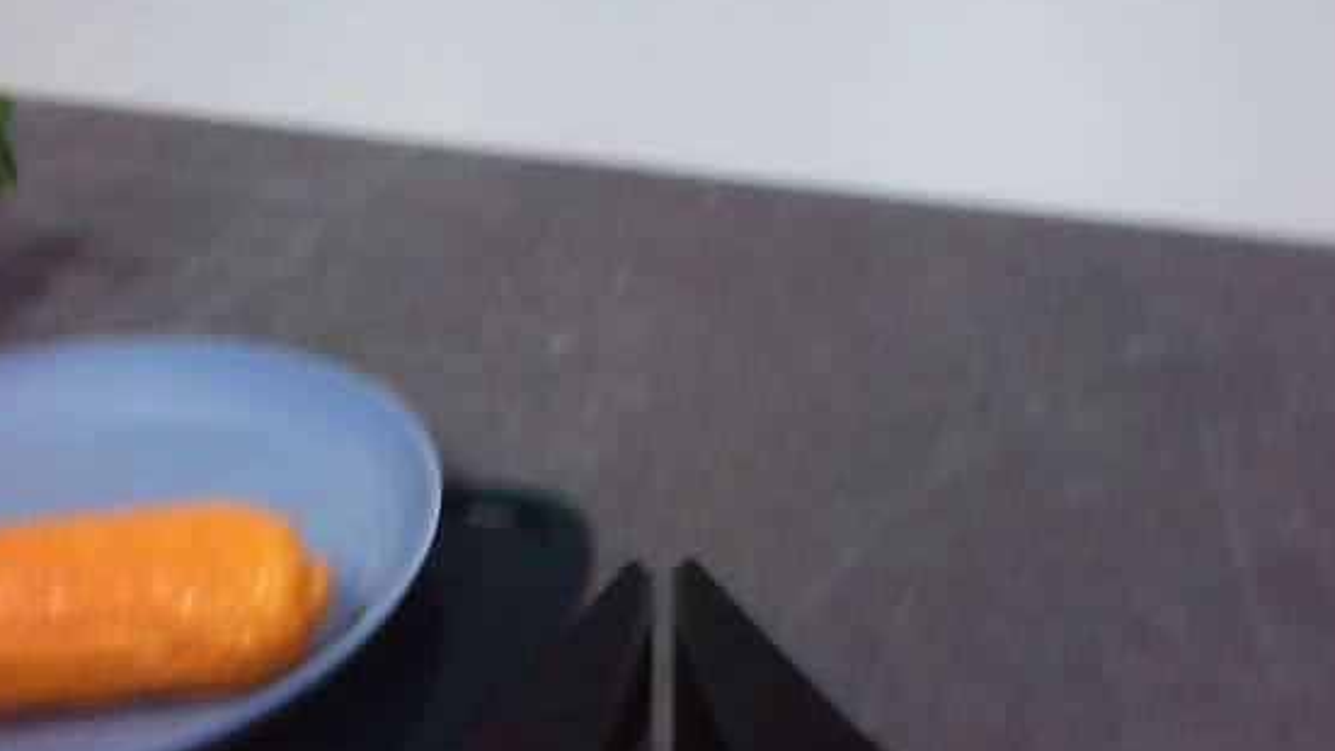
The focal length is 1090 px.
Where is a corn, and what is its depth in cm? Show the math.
Pixel: (83, 606)
Opposite edges: (83, 515), (102, 703)
Apparent size = sqrt((102 - 83)**2 + (703 - 515)**2) = 189 px
Actual size ~ 4.6 cm
Distance = focal length * actual size / apparent size = 1090 * 4.6 / 189 = 26.5 cm
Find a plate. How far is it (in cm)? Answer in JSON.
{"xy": [228, 420], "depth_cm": 38.9}
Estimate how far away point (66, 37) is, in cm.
76.0
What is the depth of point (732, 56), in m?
0.714
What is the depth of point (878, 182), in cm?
73.8
